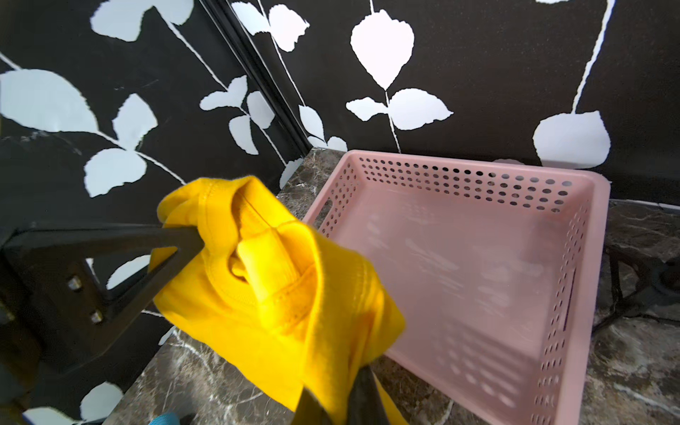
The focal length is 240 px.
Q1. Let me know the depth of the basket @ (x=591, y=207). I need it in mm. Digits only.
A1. 238

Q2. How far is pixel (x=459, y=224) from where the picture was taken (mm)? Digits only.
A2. 363

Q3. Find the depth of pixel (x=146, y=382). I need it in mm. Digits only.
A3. 441

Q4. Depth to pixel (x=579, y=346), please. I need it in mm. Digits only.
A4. 184

